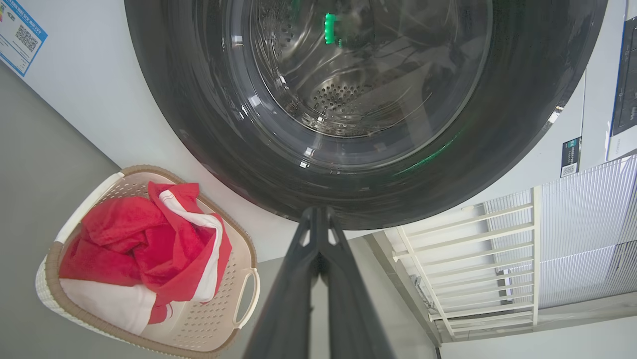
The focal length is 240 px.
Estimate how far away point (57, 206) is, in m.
0.344
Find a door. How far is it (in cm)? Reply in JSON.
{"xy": [209, 129], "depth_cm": 31.3}
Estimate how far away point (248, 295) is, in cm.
46.0
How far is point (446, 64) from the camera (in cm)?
27.6
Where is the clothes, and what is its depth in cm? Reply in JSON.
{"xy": [135, 244], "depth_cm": 33.0}
